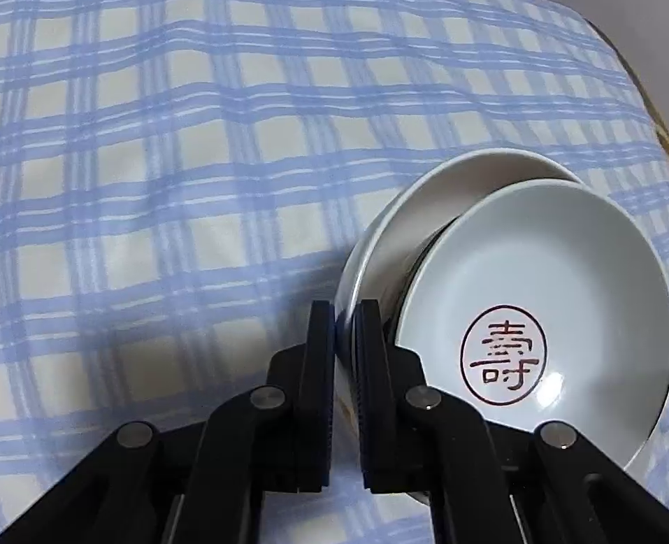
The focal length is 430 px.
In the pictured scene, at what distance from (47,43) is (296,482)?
30.2cm

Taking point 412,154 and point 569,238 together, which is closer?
point 569,238

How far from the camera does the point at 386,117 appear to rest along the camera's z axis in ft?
0.93

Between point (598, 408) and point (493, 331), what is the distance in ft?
0.20

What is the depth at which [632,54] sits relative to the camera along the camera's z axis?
999 millimetres

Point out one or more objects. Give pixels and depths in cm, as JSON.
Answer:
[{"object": "checked bed", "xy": [111, 166], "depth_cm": 21.6}, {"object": "white plate", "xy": [425, 195], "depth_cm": 14.2}]

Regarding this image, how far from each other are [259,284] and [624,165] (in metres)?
0.41

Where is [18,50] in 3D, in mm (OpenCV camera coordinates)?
(-220, -139, 206)

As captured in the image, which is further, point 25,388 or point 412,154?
point 412,154

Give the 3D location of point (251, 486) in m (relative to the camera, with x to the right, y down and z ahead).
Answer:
(-0.013, 0.035, 0.063)

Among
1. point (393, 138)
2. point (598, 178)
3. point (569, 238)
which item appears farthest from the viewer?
point (598, 178)

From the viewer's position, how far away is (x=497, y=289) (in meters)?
0.16

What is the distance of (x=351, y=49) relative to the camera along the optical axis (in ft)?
0.97

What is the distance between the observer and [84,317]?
0.19 m

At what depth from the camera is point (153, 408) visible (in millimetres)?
193

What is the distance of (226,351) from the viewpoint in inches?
8.35

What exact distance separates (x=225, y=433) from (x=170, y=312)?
0.15 meters

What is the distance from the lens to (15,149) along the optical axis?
0.652 feet
